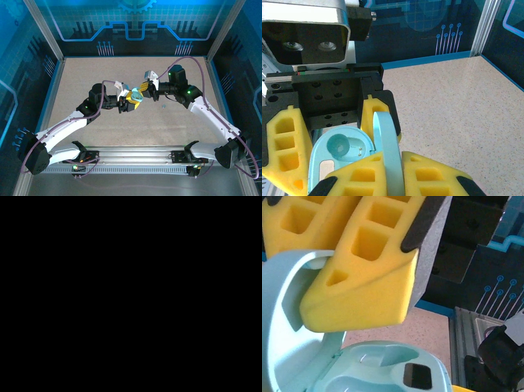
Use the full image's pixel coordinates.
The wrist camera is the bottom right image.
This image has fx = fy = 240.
### Depth-wise, the lid at (265, 340) or the point at (483, 384): which comes first?
The lid at (265, 340), by the look of it.

### So is the point at (303, 215) further from the camera than 10cm, would you say?
No.

### If I drew a straight line from the point at (483, 384) to the lid at (265, 340), how long would it be?
My estimate is 45.8cm.

### Depth of the point at (377, 227) from the viewer?
7.3cm or so.

### distance from camera to the point at (293, 247)?
The camera is 7.3cm from the point at (293, 247).

### Can you measure the point at (289, 233) to the point at (293, 247)?
About 0.5cm.

### Need depth of the point at (289, 233) from the camera.
The depth is 7.5cm.

